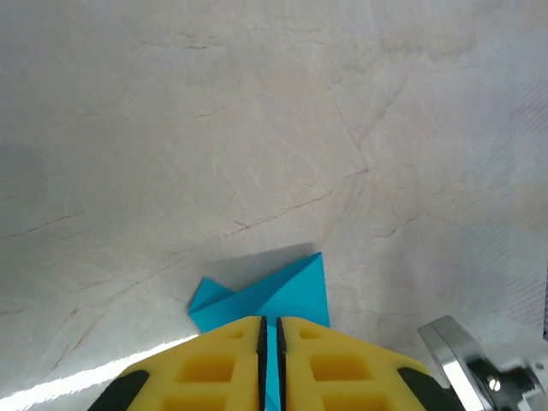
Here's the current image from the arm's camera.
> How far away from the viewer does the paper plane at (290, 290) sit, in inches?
6.5 in.
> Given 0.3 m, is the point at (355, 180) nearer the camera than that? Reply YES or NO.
YES.
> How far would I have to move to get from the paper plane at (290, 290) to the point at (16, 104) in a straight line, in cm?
13.0 cm.
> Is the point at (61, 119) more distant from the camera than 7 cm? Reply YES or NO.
YES.
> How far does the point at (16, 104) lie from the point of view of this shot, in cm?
10.2 cm.
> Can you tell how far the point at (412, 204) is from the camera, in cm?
25.2 cm.
